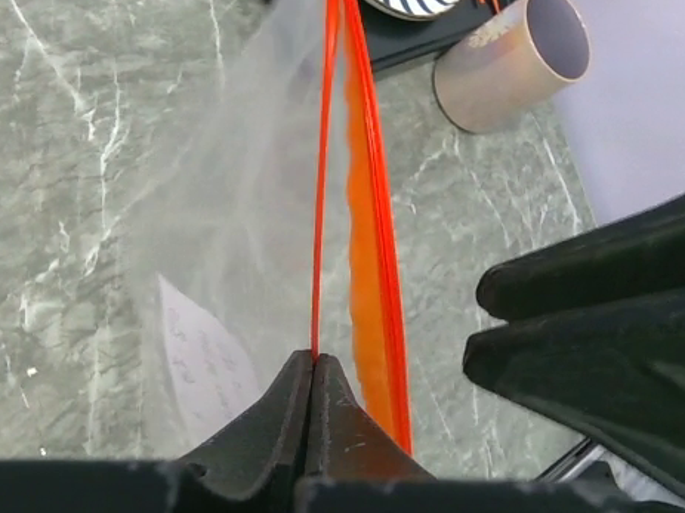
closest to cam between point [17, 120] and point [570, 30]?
Between point [17, 120] and point [570, 30], the lens is nearest to point [17, 120].
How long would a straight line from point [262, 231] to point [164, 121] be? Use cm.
The distance from point [262, 231] to point [164, 121] is 10.3 cm.
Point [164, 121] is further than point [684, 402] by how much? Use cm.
In this image, point [164, 121] is behind point [684, 402] by roughly 30.5 cm.
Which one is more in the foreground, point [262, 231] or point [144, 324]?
Comparing point [262, 231] with point [144, 324], the nearer to the camera is point [144, 324].
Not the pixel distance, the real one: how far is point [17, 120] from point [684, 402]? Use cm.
The distance of point [17, 120] from point [684, 402] is about 38.4 cm.
